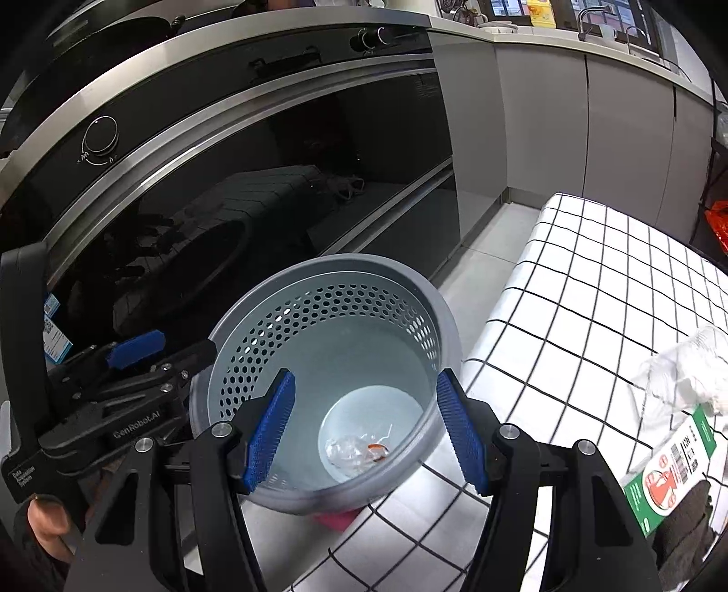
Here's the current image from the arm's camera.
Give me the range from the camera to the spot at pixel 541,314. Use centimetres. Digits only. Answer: 22.6
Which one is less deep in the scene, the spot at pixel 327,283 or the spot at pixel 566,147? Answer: spot at pixel 327,283
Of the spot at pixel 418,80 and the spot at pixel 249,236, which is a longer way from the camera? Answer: spot at pixel 418,80
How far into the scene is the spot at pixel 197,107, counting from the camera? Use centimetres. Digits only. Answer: 22.1
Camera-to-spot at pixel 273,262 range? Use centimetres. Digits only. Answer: 40.6
